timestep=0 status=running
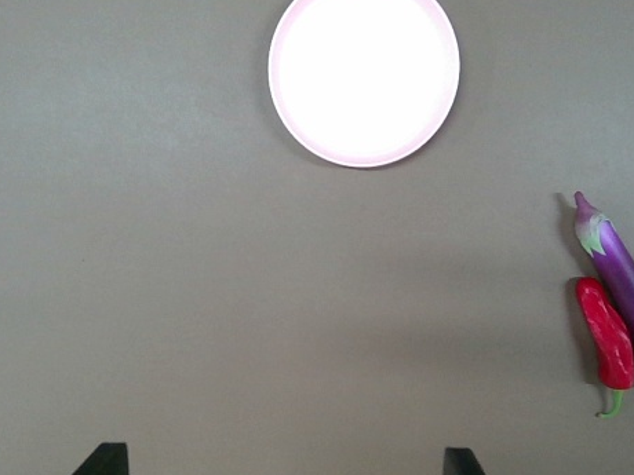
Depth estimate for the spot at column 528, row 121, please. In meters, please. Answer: ~0.594 m
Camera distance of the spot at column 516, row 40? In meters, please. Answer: ~0.585 m
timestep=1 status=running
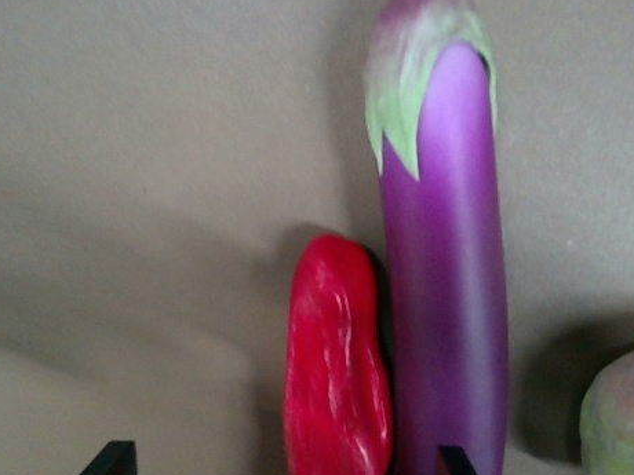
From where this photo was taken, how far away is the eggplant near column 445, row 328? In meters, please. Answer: ~0.161 m
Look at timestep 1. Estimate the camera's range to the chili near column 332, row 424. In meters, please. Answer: ~0.172 m
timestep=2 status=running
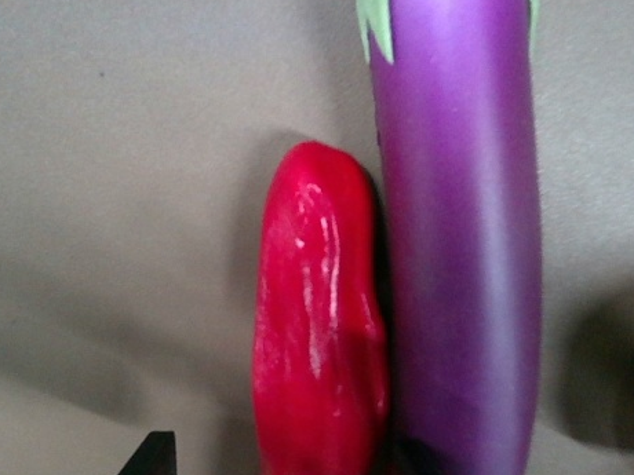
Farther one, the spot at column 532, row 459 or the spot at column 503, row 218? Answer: The spot at column 532, row 459
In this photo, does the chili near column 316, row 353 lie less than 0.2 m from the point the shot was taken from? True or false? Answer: True
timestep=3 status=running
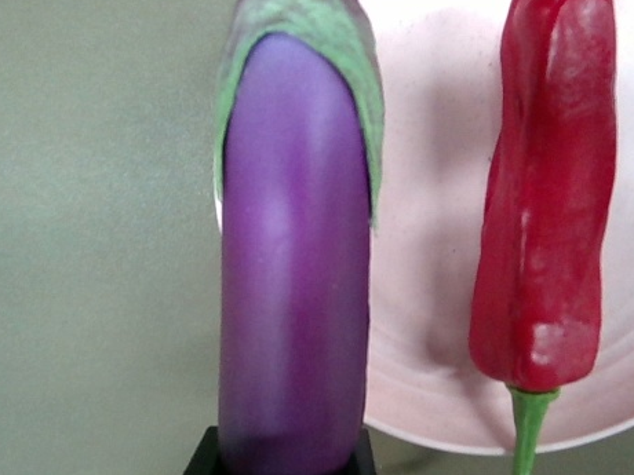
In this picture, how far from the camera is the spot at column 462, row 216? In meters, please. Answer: ~0.200 m
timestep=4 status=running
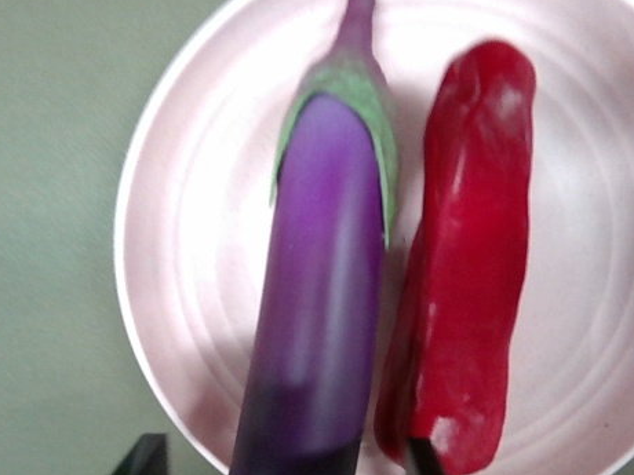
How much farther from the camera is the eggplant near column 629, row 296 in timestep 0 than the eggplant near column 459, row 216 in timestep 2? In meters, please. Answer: 0.458 m
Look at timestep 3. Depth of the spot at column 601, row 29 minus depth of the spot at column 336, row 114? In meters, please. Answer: ~0.053 m
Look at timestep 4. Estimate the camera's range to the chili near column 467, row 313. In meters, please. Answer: ~0.160 m
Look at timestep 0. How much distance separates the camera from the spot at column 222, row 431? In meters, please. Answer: ~0.641 m
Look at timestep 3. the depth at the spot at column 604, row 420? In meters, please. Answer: ~0.189 m
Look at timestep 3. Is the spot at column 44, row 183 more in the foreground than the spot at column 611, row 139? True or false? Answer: False
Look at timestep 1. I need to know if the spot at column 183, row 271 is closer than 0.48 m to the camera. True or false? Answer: True
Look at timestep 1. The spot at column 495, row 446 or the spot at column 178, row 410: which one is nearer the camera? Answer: The spot at column 495, row 446
